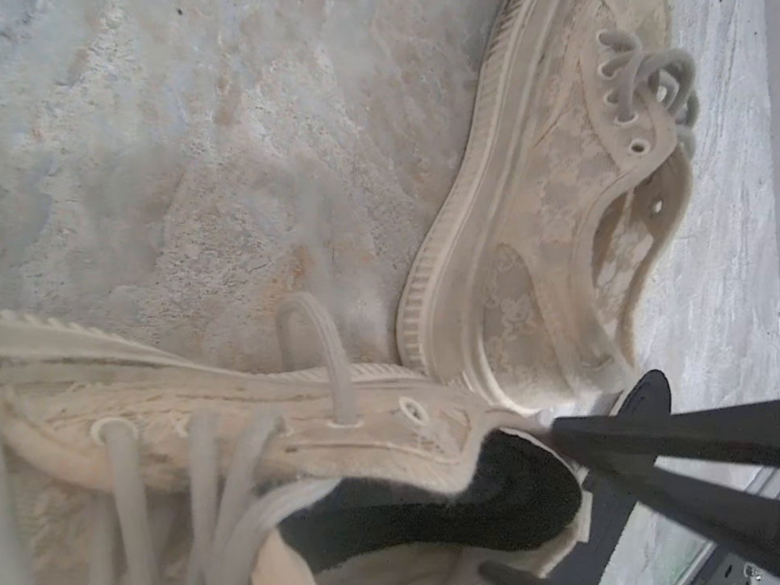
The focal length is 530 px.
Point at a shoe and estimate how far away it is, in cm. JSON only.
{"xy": [555, 224], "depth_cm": 23.9}
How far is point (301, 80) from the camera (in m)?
0.208
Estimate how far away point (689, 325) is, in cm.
42.0
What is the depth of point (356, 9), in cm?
22.2
